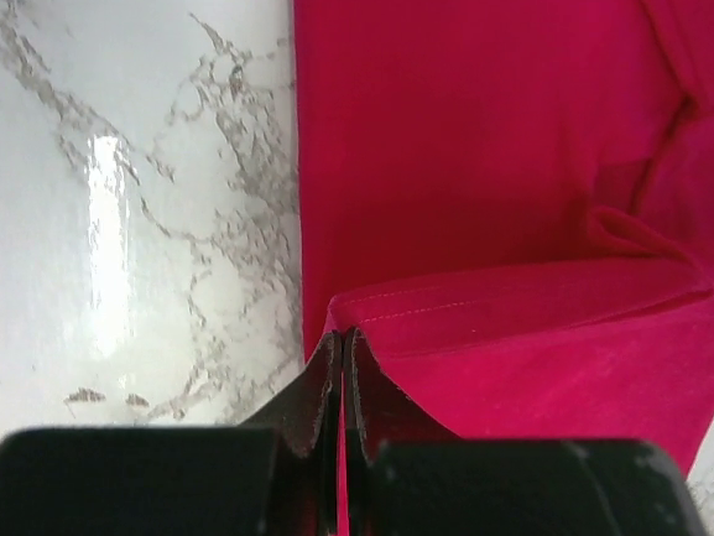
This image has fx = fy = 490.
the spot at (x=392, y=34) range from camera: 176 mm
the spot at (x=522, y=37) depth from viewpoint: 187 mm
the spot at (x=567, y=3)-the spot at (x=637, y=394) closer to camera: the spot at (x=567, y=3)
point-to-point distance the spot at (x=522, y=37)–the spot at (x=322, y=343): 143 mm
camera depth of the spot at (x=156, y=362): 198 mm
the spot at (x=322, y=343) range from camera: 129 mm
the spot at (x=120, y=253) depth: 180 mm
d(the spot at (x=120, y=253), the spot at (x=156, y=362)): 49 mm
